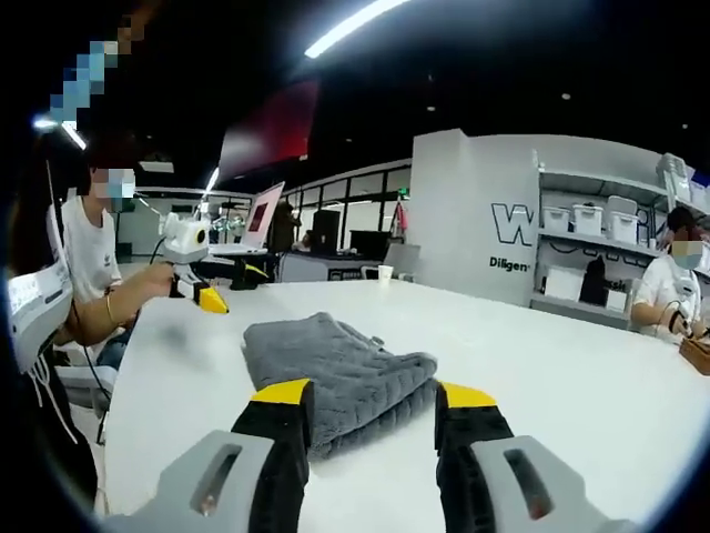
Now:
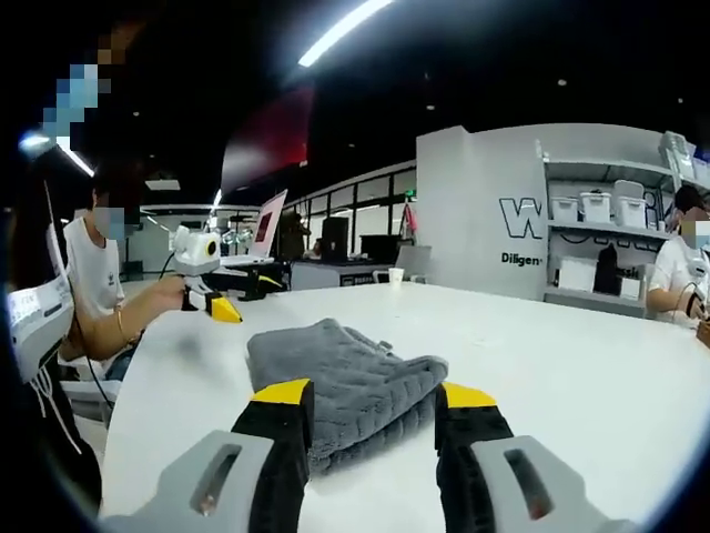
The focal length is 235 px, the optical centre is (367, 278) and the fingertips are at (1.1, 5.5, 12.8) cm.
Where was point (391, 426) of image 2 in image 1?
[385, 415]
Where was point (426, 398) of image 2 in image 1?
[416, 390]
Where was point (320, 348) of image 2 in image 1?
[315, 340]
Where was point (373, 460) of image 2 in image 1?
[369, 446]
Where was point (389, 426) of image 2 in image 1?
[384, 415]
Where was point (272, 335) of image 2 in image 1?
[267, 327]
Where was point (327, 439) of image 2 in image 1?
[329, 425]
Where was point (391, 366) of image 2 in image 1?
[383, 361]
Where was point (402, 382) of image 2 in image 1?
[396, 375]
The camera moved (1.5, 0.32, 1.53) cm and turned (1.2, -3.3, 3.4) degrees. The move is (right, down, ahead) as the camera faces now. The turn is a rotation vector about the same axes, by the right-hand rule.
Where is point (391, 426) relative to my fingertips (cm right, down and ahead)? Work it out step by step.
In image 1: (385, 415)
Lens distortion: too large to triangulate
Depth by eye ≈ 17.4 cm
Right of the camera ≈ 2.1 cm
Down from the camera ≈ 12.9 cm
Offset = (right, down, depth) - fingertips = (2.1, 12.9, 17.4) - (1.1, 5.5, 12.8) = (1.0, 7.4, 4.6) cm
Between the fingers? no
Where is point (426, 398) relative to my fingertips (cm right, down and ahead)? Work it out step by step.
In image 1: (416, 390)
Lens distortion: large, but it mostly cancels out here
With the camera's turn undone = (416, 390) rotated by (-1.2, 3.3, -3.4) degrees = (438, 394)
Parallax in x = 438 - 426 = 12 px
Pixels from centre = 438 - 367 = 71 px
Depth = (focal length × move right - pixels from centre × move ahead) / parallax = (235 × 1.5 - 71 × 1.53) / 12 = (352.5 - 108.63) / 12 = 243.87 / 12 = 20.3 cm
Right of the camera ≈ 5.8 cm
Down from the camera ≈ 11.7 cm
Offset = (right, down, depth) - fingertips = (5.8, 11.7, 20.3) - (1.1, 5.5, 12.8) = (4.7, 6.2, 7.5) cm
Between the fingers? no
